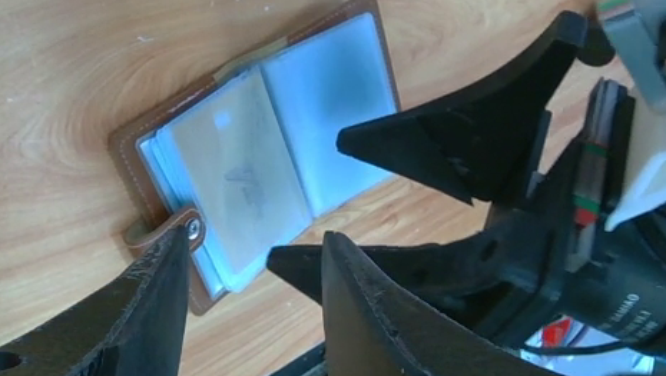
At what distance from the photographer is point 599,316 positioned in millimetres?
221

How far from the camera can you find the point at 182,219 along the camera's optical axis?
10.58 inches

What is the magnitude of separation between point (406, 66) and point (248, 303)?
172 millimetres

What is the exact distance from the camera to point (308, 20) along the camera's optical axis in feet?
1.035

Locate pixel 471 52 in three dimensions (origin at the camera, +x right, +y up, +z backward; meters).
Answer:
(0.093, 0.093, -0.432)

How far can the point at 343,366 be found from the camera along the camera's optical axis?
0.108 m

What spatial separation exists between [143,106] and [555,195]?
16.4 centimetres

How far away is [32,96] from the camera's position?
22.1 centimetres

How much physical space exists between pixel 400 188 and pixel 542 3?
0.200m

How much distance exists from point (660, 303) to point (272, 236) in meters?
0.171

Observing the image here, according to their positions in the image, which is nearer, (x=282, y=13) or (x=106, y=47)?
(x=106, y=47)

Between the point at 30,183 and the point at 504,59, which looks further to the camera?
the point at 504,59

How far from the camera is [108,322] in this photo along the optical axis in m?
0.084

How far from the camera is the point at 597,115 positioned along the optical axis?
214 mm

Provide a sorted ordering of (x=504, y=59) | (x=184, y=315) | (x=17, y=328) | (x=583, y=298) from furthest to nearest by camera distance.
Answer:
(x=504, y=59), (x=17, y=328), (x=583, y=298), (x=184, y=315)

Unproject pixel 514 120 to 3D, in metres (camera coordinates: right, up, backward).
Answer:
(0.073, 0.028, -0.261)

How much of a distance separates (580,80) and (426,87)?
0.725 feet

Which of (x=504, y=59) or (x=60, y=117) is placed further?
(x=504, y=59)

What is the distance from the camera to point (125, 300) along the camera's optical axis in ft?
0.305

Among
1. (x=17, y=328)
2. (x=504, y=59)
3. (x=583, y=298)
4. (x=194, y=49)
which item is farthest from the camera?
(x=504, y=59)

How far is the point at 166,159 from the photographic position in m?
0.261

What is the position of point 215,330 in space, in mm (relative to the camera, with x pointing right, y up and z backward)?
(-61, -74, -317)
